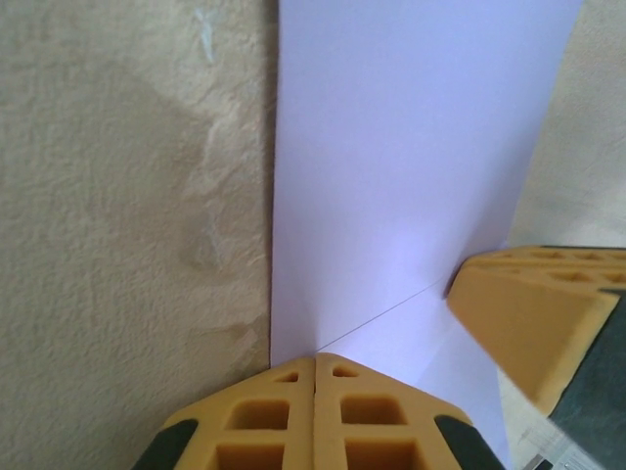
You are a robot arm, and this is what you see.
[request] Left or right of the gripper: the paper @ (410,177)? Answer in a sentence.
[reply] Compared with the jaws, the paper @ (410,177) is off to the right.
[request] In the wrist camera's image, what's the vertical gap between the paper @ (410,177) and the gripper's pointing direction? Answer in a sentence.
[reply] Looking through the wrist camera, the vertical separation between the gripper's forward line and the paper @ (410,177) is 0.044 m up.
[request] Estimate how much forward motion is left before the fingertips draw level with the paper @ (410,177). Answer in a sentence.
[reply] The along-axis distance from the fingertips to the paper @ (410,177) works out to 0.016 m.
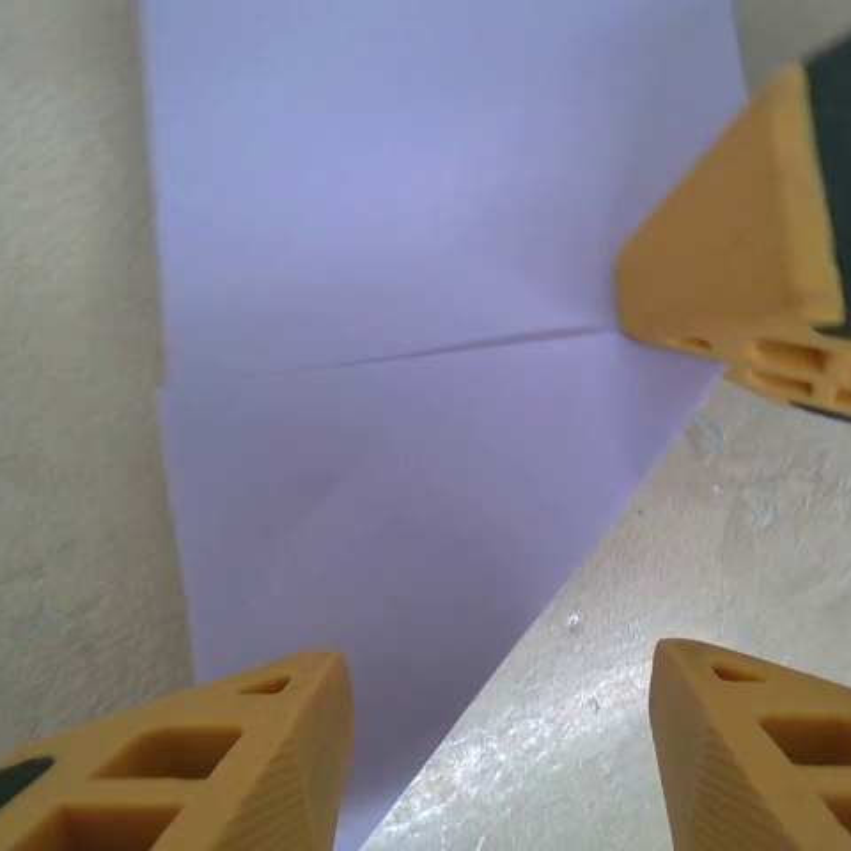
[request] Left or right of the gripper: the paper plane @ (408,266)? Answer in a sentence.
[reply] Compared with the jaws, the paper plane @ (408,266) is off to the left.
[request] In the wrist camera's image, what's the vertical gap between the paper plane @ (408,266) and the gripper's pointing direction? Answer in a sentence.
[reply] Looking through the wrist camera, the vertical separation between the gripper's forward line and the paper plane @ (408,266) is 0.043 m up.
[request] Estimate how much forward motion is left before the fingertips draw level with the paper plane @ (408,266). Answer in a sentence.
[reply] The along-axis distance from the fingertips to the paper plane @ (408,266) works out to 0.050 m.
